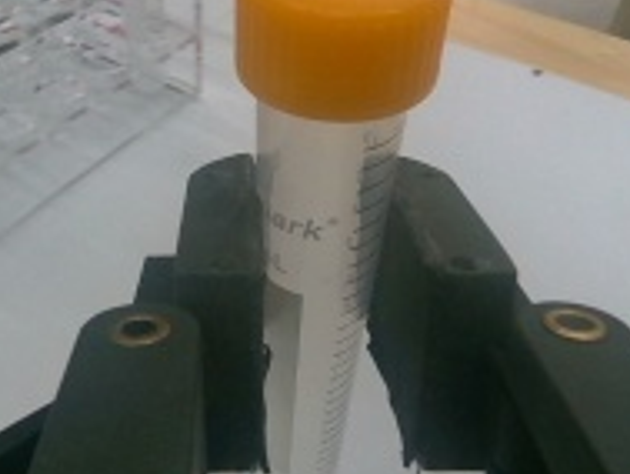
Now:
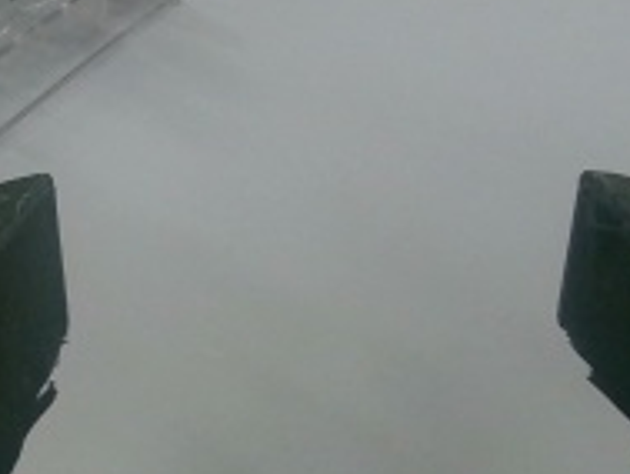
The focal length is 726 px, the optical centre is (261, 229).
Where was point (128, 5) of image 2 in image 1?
[149, 101]
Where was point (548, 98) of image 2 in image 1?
[561, 232]
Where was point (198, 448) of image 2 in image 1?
out of view
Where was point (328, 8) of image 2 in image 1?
hidden
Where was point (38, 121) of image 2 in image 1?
[52, 217]
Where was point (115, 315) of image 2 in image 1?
hidden
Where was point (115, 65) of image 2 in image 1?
[132, 162]
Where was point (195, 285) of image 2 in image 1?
hidden
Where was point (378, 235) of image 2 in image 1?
hidden
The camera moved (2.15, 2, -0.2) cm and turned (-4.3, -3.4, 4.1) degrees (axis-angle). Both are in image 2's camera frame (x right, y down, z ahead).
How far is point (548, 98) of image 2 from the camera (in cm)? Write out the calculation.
In image 1: (561, 232)
Lens distortion: small
Corrected for the turn = (561, 232) rotated by (4.3, 3.4, -4.1) degrees = (611, 153)
Parallax in x = 611 - 548 = 63 px
Pixels from centre = 611 - 261 = 350 px
Depth = (focal length * move right - pixels from centre * move ahead) / parallax = (726 * 2.15 - 350 * (-0.2)) / 63 = (1560.9 - (-70)) / 63 = 1630.9 / 63 = 25.9 cm
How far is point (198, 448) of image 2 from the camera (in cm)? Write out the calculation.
In image 1: out of view, so can't triangulate
Depth ≈ 17.7 cm
